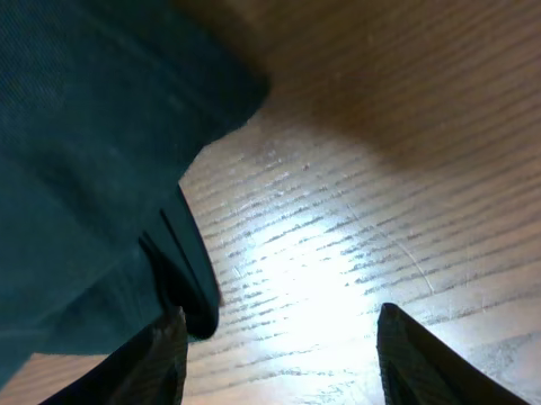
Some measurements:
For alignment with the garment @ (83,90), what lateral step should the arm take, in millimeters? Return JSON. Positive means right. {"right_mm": -75}
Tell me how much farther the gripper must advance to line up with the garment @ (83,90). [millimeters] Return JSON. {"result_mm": 71}
